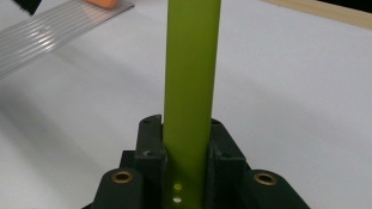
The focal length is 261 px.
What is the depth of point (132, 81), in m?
0.255
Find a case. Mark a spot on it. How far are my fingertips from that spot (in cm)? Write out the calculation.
Where the fingertips would meet: at (173, 132), depth ≈ 11.2 cm
Case: at (188, 93), depth ≈ 7.7 cm
Forward = object depth - fingertip depth = 7.7 - 11.2 = -3.5 cm
Right of the fingertips ≈ 0.2 cm
Down from the fingertips ≈ -1.3 cm
Distance = √(forward² + right² + down²) = √((-3.5)² + 0.2² + (-1.3)²) = 3.7 cm
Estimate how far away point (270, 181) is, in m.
0.069
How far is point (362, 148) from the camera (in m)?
0.188
